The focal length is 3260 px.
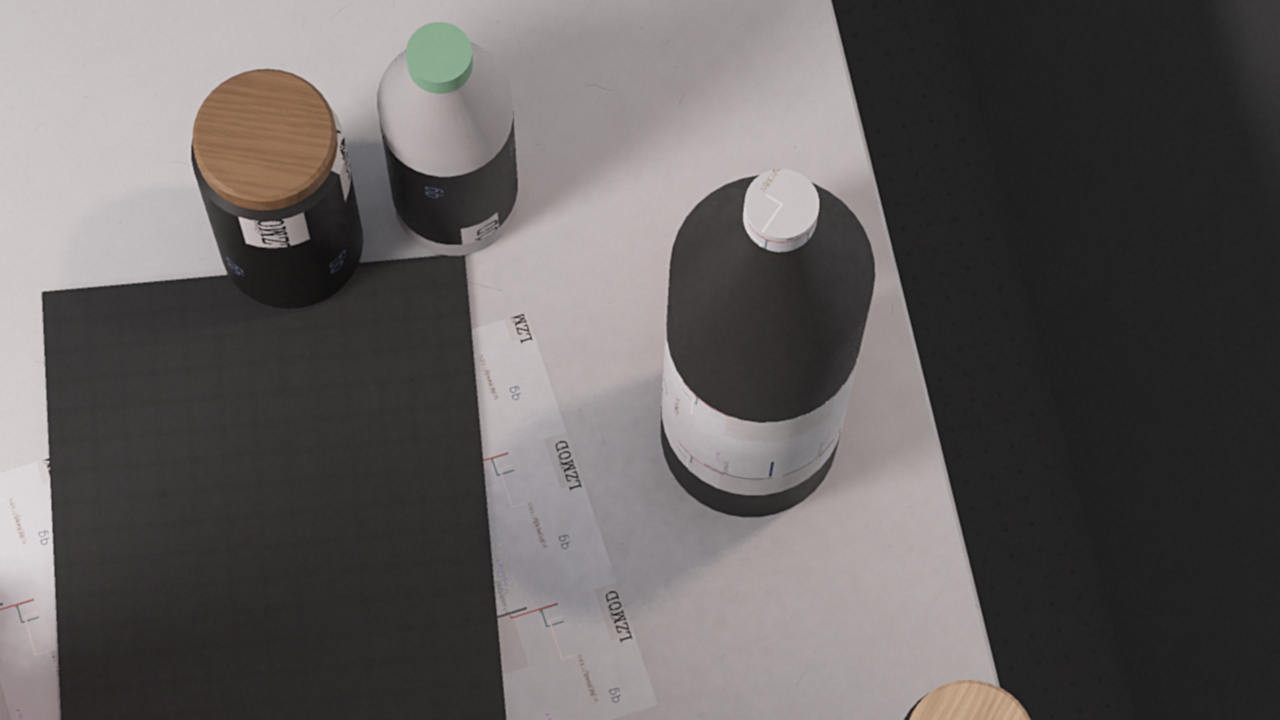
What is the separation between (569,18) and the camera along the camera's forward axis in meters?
1.680

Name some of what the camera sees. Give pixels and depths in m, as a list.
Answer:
- bottle (762, 341): 1.366 m

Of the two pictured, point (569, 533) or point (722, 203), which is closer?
point (722, 203)

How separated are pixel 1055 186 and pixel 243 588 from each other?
101.8 cm

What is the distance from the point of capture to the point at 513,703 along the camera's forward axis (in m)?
1.565

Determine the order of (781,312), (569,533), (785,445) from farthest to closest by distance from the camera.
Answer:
(569,533) > (785,445) > (781,312)

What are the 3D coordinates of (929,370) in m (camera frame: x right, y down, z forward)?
(0.231, 0.008, 2.595)

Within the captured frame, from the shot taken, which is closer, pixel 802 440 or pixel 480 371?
pixel 802 440

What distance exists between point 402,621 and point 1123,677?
106.8cm

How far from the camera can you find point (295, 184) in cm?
148.9

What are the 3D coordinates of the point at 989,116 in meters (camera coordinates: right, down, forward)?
(0.282, -0.197, 2.631)

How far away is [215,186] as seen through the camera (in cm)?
149.2

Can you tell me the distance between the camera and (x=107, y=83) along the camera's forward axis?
1666 mm

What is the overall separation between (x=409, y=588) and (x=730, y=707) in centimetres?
16.6

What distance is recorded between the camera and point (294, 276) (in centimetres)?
157.6

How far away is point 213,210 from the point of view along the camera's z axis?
1.522m

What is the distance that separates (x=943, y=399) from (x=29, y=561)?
3.740 ft

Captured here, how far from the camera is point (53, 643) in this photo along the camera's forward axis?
157.2 cm
